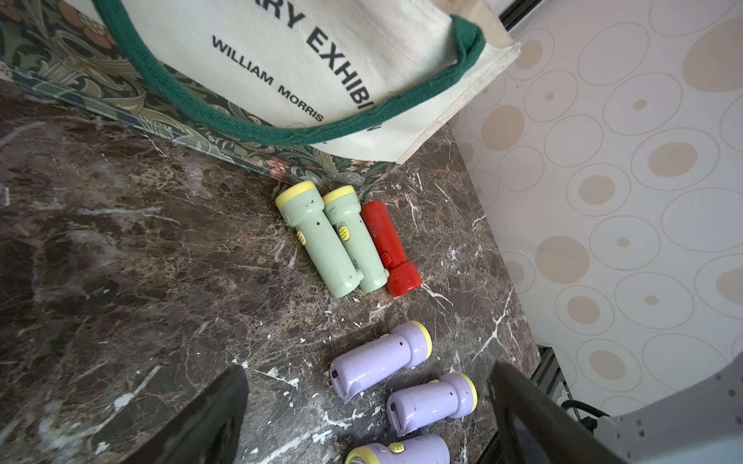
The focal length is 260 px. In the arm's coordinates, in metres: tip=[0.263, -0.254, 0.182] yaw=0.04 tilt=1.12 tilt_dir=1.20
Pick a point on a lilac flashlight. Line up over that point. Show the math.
Lilac flashlight: at (398, 350)
Going straight down, the gripper lands at: (233, 382)
Offset right in the image: about 0.151 m
Offset up in the image: about 0.029 m
Image right, in the arm's axes = (cos(yaw), sin(yaw)) = (cos(0.04), sin(0.04)) = (0.999, 0.040)
Image up, in the arm's axes = (-sin(yaw), cos(yaw)) = (-0.040, 0.999)
Move = offset right * image right + offset up * image up = 0.151 * (0.999, 0.040) + 0.029 * (-0.040, 0.999) = (0.150, 0.035) m
Target = tip + move = (0.263, -0.254) + (0.150, 0.035) = (0.413, -0.219) m
Distance to move = sqrt(0.150^2 + 0.035^2) = 0.154 m
Already lined up (within 0.02 m)? 0.154 >= 0.02, so no
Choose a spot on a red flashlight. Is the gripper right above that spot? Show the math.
Red flashlight: at (403, 281)
Going straight down, the gripper lands at: (233, 382)
Offset right in the image: about 0.166 m
Offset up in the image: about 0.105 m
Image right, in the arm's axes = (cos(yaw), sin(yaw)) = (cos(0.04), sin(0.04)) = (0.999, 0.040)
Image up, in the arm's axes = (-sin(yaw), cos(yaw)) = (-0.040, 0.999)
Move = offset right * image right + offset up * image up = 0.166 * (0.999, 0.040) + 0.105 * (-0.040, 0.999) = (0.162, 0.112) m
Target = tip + move = (0.263, -0.254) + (0.162, 0.112) = (0.425, -0.142) m
Distance to move = sqrt(0.162^2 + 0.112^2) = 0.197 m
Lined up (within 0.02 m)? 0.197 >= 0.02, so no
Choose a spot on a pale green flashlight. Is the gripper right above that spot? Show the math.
Pale green flashlight: at (341, 200)
Going straight down, the gripper lands at: (233, 382)
Offset right in the image: about 0.066 m
Offset up in the image: about 0.173 m
Image right, in the arm's axes = (cos(yaw), sin(yaw)) = (cos(0.04), sin(0.04)) = (0.999, 0.040)
Image up, in the arm's axes = (-sin(yaw), cos(yaw)) = (-0.040, 0.999)
Move = offset right * image right + offset up * image up = 0.066 * (0.999, 0.040) + 0.173 * (-0.040, 0.999) = (0.059, 0.175) m
Target = tip + move = (0.263, -0.254) + (0.059, 0.175) = (0.322, -0.079) m
Distance to move = sqrt(0.059^2 + 0.175^2) = 0.185 m
Lined up (within 0.02 m)? 0.185 >= 0.02, so no
